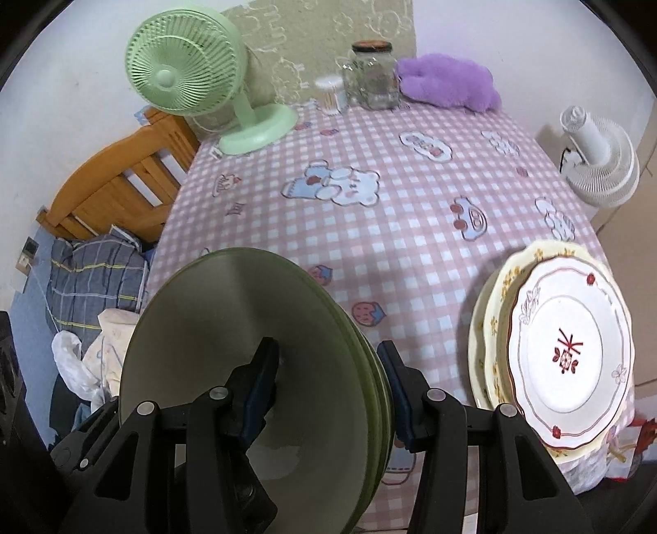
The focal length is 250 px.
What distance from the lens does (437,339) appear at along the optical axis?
220 mm

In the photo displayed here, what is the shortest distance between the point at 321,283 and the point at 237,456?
0.694 feet

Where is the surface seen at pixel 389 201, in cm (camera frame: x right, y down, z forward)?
(7.8, -10.1, 29.9)

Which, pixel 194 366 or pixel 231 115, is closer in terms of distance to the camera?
pixel 194 366

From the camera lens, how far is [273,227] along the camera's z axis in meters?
0.31

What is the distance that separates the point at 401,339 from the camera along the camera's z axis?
0.746 ft

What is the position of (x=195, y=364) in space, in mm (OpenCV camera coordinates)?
(-72, 45, 120)

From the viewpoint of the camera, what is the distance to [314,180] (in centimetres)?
33.8

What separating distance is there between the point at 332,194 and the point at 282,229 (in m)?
0.08

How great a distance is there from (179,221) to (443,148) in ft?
1.46

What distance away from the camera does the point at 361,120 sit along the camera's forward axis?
0.39m

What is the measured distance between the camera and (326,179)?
0.34 meters

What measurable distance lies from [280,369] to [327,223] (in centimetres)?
21.8

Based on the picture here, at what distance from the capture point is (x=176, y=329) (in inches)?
4.48

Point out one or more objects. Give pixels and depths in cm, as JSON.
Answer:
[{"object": "table", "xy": [369, 229], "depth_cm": 28.6}]

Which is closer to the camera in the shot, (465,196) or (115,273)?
(465,196)

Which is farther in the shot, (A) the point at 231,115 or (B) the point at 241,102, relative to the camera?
(A) the point at 231,115

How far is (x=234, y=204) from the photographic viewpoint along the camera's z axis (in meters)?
0.35
